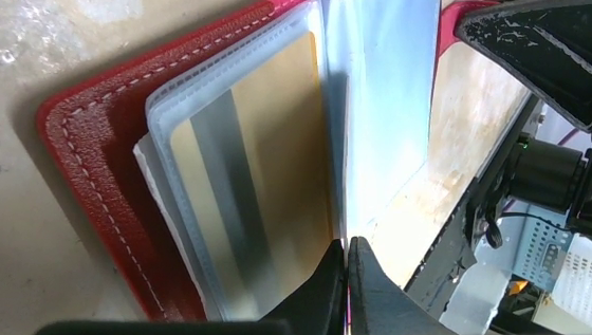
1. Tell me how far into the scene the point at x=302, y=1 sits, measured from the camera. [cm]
12.2cm
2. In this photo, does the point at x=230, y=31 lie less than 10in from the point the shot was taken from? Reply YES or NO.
YES
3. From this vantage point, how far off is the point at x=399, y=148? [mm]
191mm
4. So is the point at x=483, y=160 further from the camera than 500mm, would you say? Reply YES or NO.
NO
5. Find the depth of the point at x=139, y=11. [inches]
3.6in
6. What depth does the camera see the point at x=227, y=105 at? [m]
0.104m
